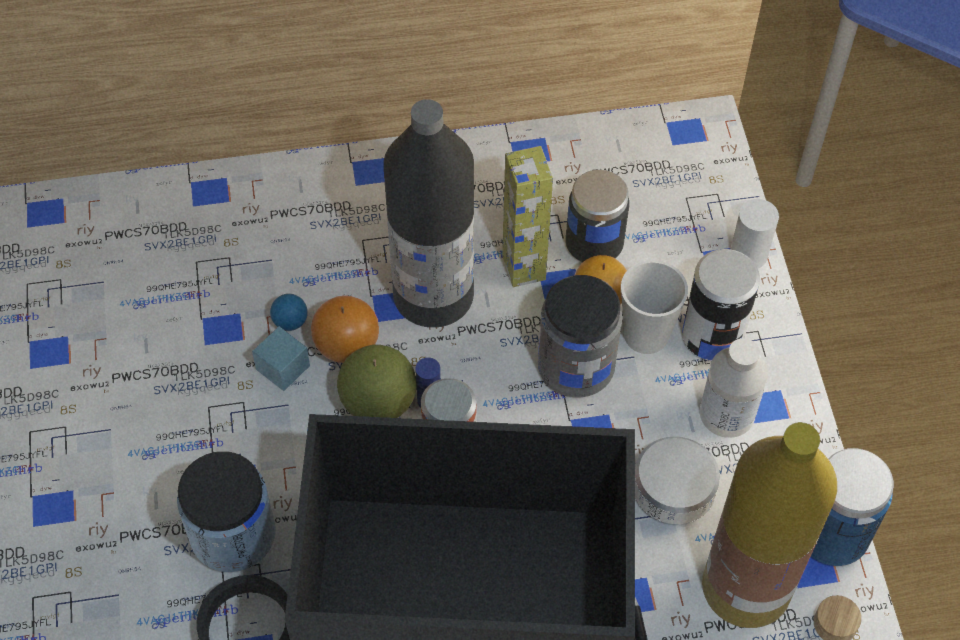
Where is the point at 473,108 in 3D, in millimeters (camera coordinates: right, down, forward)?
(-7, -242, 1860)

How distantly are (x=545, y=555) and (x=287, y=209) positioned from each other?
1.660ft

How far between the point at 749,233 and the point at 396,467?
0.467m

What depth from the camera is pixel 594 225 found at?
171.9 centimetres

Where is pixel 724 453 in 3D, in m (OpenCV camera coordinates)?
(0.251, 0.137, 1.666)

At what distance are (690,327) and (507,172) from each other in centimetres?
25.3

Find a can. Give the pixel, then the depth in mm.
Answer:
(720, 302), 1623 mm

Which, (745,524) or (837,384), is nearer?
(745,524)

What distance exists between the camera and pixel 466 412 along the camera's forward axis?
1538 mm

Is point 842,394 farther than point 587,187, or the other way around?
point 842,394

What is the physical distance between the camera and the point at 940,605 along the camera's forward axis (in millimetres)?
2448

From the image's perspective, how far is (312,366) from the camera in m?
1.718

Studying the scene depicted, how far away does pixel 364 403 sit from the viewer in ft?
5.348

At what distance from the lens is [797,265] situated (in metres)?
2.771

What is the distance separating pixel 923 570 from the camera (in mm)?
2477

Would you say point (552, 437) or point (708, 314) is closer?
point (552, 437)

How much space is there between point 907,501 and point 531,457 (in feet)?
3.915

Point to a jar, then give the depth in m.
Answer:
(597, 215), 1.706 m

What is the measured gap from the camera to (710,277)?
1.634 m
